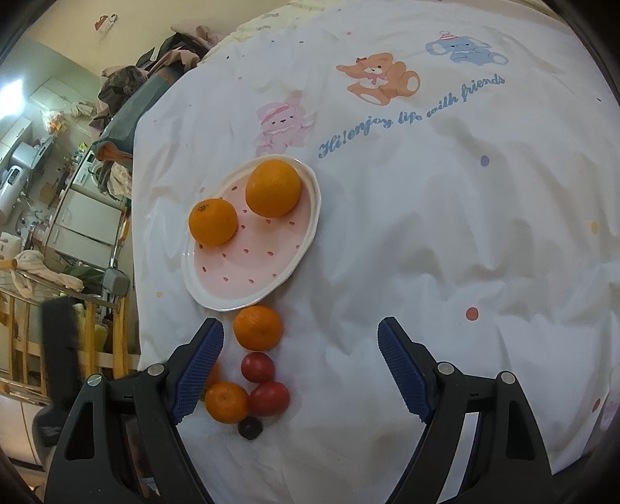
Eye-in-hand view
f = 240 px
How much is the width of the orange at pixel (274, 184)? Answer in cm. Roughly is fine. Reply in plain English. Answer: Measured across, the orange at pixel (274, 184) comes to 6 centimetres.
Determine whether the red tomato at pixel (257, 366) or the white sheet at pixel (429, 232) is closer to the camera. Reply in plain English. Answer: When the red tomato at pixel (257, 366) and the white sheet at pixel (429, 232) are compared by distance to the camera, the closer is the white sheet.
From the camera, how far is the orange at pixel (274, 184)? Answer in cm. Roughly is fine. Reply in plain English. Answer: In camera coordinates, the orange at pixel (274, 184) has a depth of 22 centimetres.
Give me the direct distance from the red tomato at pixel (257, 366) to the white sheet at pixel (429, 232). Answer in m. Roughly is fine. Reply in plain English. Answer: Between the red tomato at pixel (257, 366) and the white sheet at pixel (429, 232), the distance is 0.18 metres.
